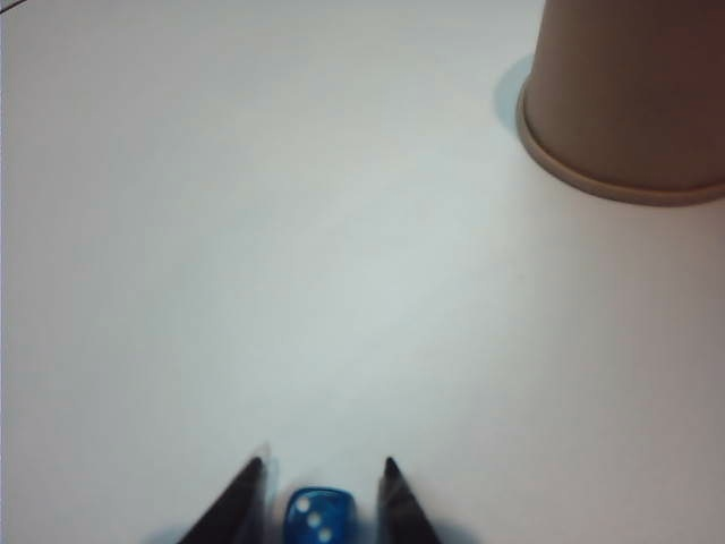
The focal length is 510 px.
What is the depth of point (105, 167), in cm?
17.8
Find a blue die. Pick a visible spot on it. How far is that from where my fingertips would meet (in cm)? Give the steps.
Where the fingertips would meet: at (321, 479), depth ≈ 9.5 cm
Blue die: at (315, 518), depth ≈ 9.7 cm
Ahead = object depth − fingertip depth = 9.7 − 9.5 = 0.2 cm
Right of the fingertips ≈ -0.1 cm
Down from the fingertips ≈ 0.8 cm
Total distance = √(ahead² + right² + down²) = √(0.2² + (-0.1)² + 0.8²) = 0.8 cm
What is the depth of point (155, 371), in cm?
12.9
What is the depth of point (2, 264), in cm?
15.9
